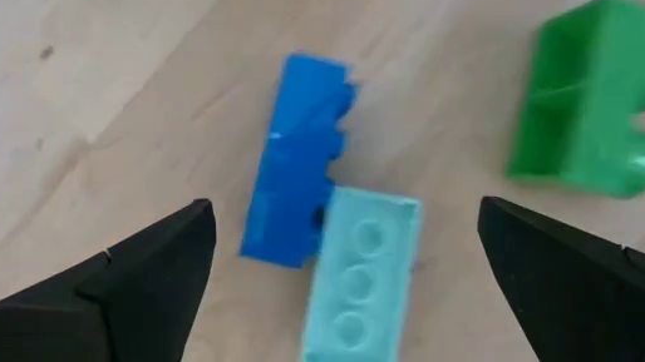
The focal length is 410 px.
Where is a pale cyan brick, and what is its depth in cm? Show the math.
Location: (360, 274)
Edge pixels: (316, 272), (408, 289)
Span in pixels = sqrt((408 - 316)^2 + (289 - 272)^2) = 94 px
Real span ≈ 3.2 cm
Depth = focal length * real span / span in pixels = 410 * 3.2 / 94 = 14.0 cm
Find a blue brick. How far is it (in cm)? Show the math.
Location: (299, 159)
Edge pixels: (274, 263), (324, 59)
Span in pixels = sqrt((324 - 274)^2 + (263 - 59)^2) = 210 px
Real span ≈ 6.7 cm
Depth = focal length * real span / span in pixels = 410 * 6.7 / 210 = 13.1 cm
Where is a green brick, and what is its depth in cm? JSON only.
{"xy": [592, 99], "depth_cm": 12.6}
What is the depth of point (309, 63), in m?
0.127
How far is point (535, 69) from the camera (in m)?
0.156
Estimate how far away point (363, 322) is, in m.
0.139
